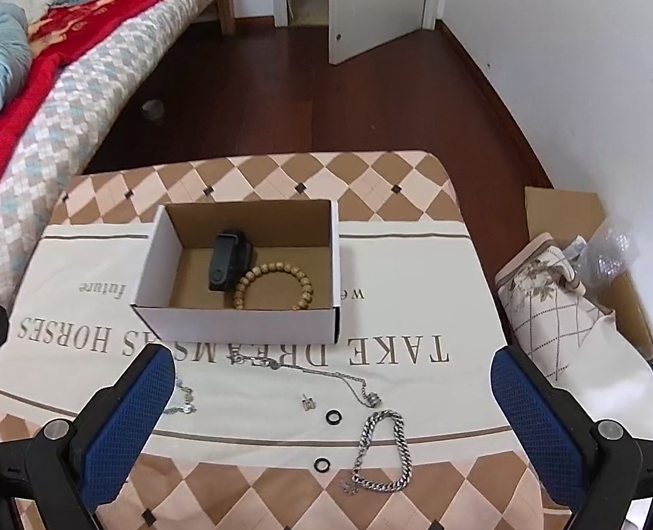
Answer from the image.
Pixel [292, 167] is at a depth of 49.9 cm.
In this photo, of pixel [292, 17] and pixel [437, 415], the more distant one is pixel [292, 17].
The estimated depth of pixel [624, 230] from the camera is 65.5 cm.
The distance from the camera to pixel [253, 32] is 185.9 cm.
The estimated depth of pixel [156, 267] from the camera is 35.0 cm.
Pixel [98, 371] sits 33.4 cm from the camera.
